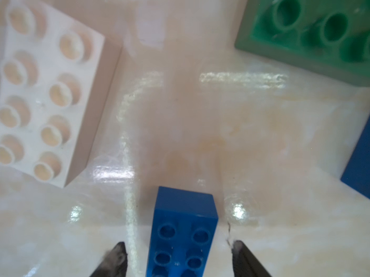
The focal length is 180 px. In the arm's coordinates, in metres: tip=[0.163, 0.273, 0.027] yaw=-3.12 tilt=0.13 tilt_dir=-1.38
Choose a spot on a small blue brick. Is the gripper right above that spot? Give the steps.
Small blue brick: pixel (182, 239)
Where the gripper would land: (176, 255)
Gap right in the image: about 0.002 m
Gap up in the image: about 0.017 m
Image right, in the arm's axes = (cos(yaw), sin(yaw)) = (cos(-3.12), sin(-3.12)) = (-1.000, -0.022)
Image up, in the arm's axes = (-sin(yaw), cos(yaw)) = (0.022, -1.000)
Move = gap right * image right + gap up * image up = 0.002 * (-1.000, -0.022) + 0.017 * (0.022, -1.000) = (-0.002, -0.017) m
Target = tip + move = (0.163, 0.273) + (-0.002, -0.017) = (0.161, 0.256) m
Length of the move = sqrt((-0.002)^2 + (-0.017)^2) = 0.017 m
Lined up (within 0.02 m)? 0.017 < 0.02, so yes
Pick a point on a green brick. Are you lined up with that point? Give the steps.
Green brick: pixel (350, 38)
Where the gripper would land: (176, 255)
Gap right in the image: about 0.060 m
Gap up in the image: about 0.096 m
Image right, in the arm's axes = (cos(yaw), sin(yaw)) = (cos(-3.12), sin(-3.12)) = (-1.000, -0.022)
Image up, in the arm's axes = (-sin(yaw), cos(yaw)) = (0.022, -1.000)
Move = gap right * image right + gap up * image up = 0.060 * (-1.000, -0.022) + 0.096 * (0.022, -1.000) = (-0.058, -0.097) m
Target = tip + move = (0.163, 0.273) + (-0.058, -0.097) = (0.105, 0.176) m
Length of the move = sqrt((-0.058)^2 + (-0.097)^2) = 0.113 m
Lined up (within 0.02 m)? 0.113 >= 0.02, so no
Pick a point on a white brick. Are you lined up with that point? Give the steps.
White brick: pixel (47, 92)
Where the gripper would land: (176, 255)
Gap right in the image: about -0.049 m
Gap up in the image: about 0.078 m
Image right, in the arm's axes = (cos(yaw), sin(yaw)) = (cos(-3.12), sin(-3.12)) = (-1.000, -0.022)
Image up, in the arm's axes = (-sin(yaw), cos(yaw)) = (0.022, -1.000)
Move = gap right * image right + gap up * image up = -0.049 * (-1.000, -0.022) + 0.078 * (0.022, -1.000) = (0.051, -0.077) m
Target = tip + move = (0.163, 0.273) + (0.051, -0.077) = (0.214, 0.196) m
Length of the move = sqrt(0.051^2 + (-0.077)^2) = 0.092 m
Lined up (within 0.02 m)? 0.092 >= 0.02, so no
